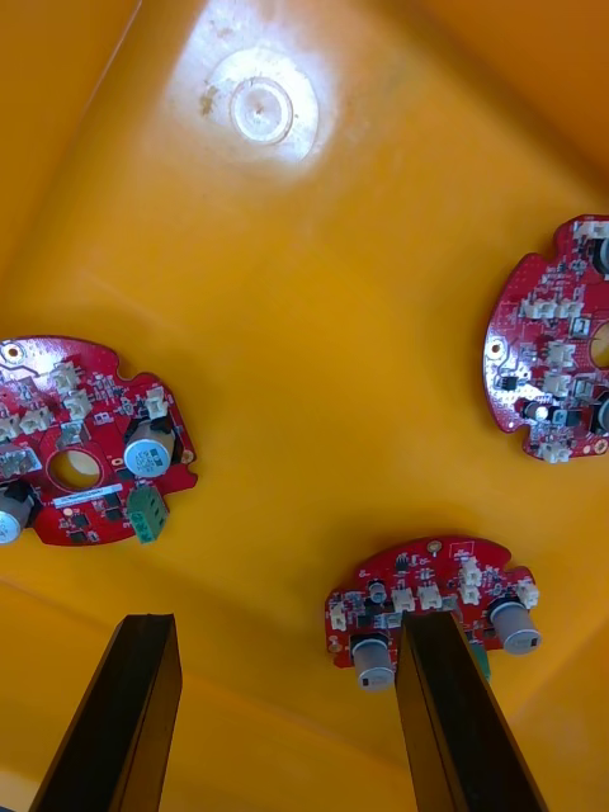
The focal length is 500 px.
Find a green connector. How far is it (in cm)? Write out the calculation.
Position in the image: (146, 511)
Opposite edges: (135, 488), (158, 534)
Apparent size = √((158 − 135)² + (534 − 488)²) = 51 px
Physical size ≈ 1.9 cm
Depth = focal length × physical size / apparent size = 500 × 1.9 / 51 = 18.6 cm
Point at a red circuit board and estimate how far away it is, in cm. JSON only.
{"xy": [26, 373], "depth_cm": 16.9}
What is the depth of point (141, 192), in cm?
16.8
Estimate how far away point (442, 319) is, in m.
0.19
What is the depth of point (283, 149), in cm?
16.6
